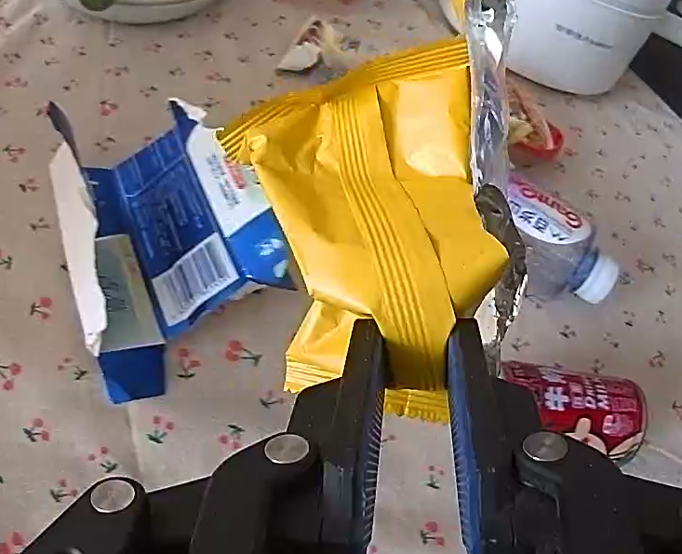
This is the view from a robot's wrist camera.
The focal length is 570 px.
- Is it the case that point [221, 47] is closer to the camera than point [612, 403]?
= no
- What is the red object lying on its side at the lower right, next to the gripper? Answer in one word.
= Can
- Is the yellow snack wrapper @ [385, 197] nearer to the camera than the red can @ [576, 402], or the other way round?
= yellow snack wrapper
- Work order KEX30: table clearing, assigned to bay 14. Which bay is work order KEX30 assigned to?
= Bay 14
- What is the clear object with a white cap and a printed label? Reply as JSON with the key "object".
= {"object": "bottle"}
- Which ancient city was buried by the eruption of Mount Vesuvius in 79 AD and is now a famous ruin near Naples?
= Pompeii
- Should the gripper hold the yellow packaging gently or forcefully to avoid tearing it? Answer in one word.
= Gently
